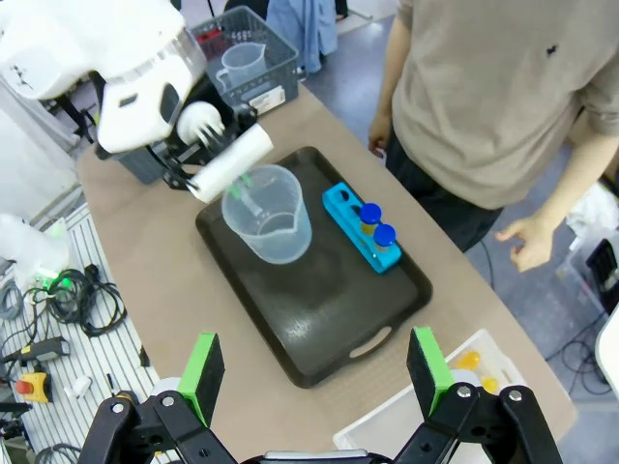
Prompt: Check which of the point at 532,241 and the point at 32,224 is farther from the camera. Tell me briefly.
Response: It's the point at 32,224.

Prompt: How far into the scene is the point at 309,272, counting from the camera? Tell me briefly.
Response: About 62.7 cm from the camera.

Prompt: For this image, determine the depth of the point at 510,135. Tell me briefly.
Response: That's 46.9 cm.

Prompt: Find the distance between the point at 58,128 and the camera. Tell me briefly.
Response: Close to 179.4 cm.

Prompt: Depth reading at the point at 46,136? Tell me briefly.
Response: Maybe 161.3 cm.

Prompt: Estimate the distance that separates the point at 501,17 and the point at 32,224. Tell me briefly.
Response: 242.5 cm or so.

